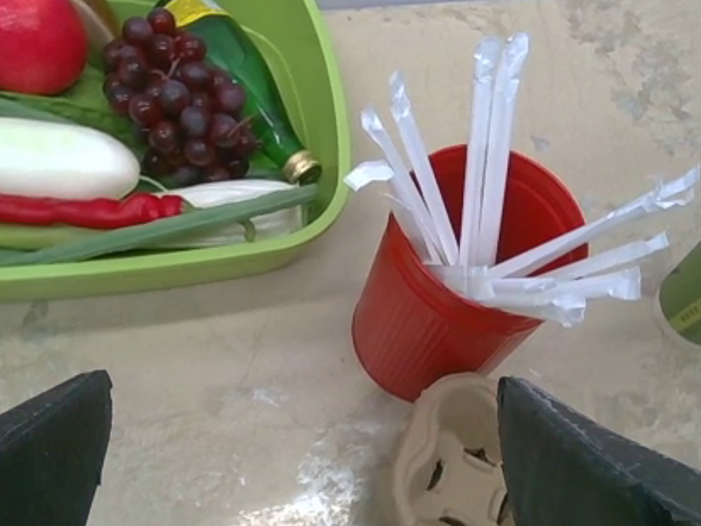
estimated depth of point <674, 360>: 502 mm
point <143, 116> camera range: 421 mm
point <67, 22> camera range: 444 mm
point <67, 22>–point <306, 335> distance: 268 mm
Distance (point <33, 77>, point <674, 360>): 505 mm
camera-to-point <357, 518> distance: 415 mm
